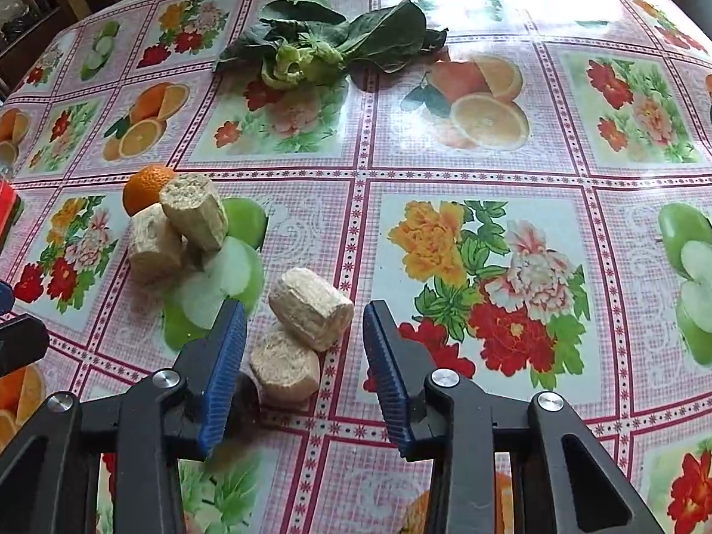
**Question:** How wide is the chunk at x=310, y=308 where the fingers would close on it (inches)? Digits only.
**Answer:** 1.2

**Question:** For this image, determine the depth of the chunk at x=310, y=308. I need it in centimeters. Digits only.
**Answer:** 12.7

